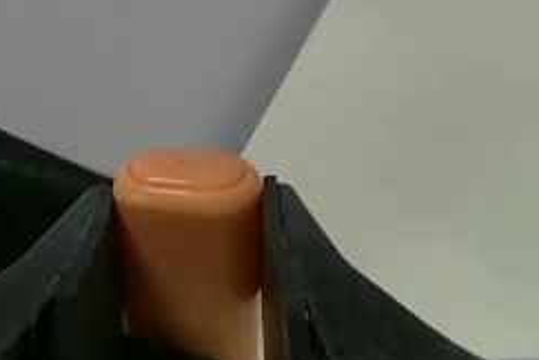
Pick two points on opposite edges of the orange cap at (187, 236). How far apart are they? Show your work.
True size ≈ 3.2 cm
Opposite edges: (187, 150), (187, 350)
Size in pixels = 350 - 150 = 200 px
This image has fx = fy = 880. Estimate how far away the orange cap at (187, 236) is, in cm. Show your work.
Distance = focal length × true size / size in pixels = 880 × 3.2 / 200 = 14.1 cm
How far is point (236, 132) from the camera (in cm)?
63.4
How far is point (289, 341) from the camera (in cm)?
8.6
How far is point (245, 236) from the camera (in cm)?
13.3
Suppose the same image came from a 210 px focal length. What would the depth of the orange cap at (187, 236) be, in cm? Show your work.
Distance = focal length × true size / size in pixels = 210 × 3.2 / 200 = 3.4 cm
